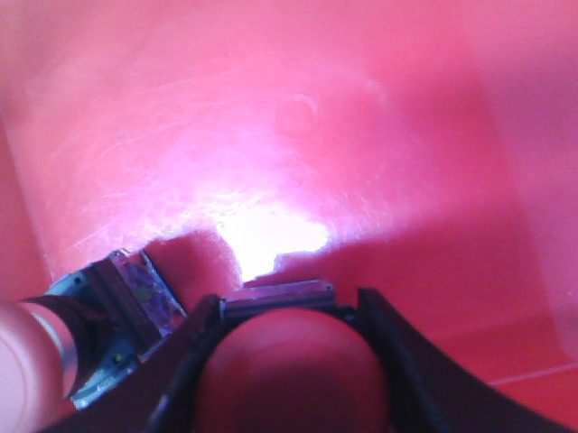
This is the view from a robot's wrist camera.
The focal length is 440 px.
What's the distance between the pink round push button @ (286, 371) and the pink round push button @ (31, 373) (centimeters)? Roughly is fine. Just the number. 6
